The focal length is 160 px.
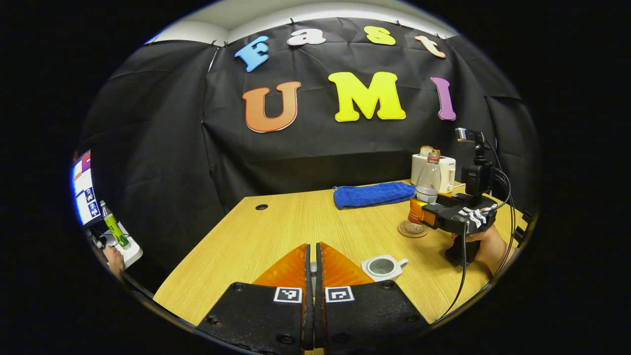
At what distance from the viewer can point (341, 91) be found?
615 millimetres

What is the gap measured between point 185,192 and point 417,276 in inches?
36.17

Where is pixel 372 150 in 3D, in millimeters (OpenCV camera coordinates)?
(267, -151, 666)

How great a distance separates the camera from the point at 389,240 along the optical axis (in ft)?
1.093

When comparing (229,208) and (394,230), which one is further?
(229,208)

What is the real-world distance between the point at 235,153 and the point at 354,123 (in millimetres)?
596

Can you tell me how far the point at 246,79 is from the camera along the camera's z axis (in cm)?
64.1

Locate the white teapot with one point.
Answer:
[384, 267]

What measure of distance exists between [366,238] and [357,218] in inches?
4.30

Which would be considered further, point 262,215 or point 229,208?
point 229,208

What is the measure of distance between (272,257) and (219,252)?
5.79 inches

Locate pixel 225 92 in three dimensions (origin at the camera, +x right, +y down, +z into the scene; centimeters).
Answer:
(-48.8, -54.7, 64.3)

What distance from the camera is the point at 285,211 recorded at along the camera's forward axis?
562 millimetres

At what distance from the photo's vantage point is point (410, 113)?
58.9 centimetres

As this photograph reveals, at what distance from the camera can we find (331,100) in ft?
2.093

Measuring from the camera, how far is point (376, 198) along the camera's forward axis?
1.733ft

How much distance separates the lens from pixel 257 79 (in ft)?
2.113

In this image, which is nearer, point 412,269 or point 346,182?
point 412,269
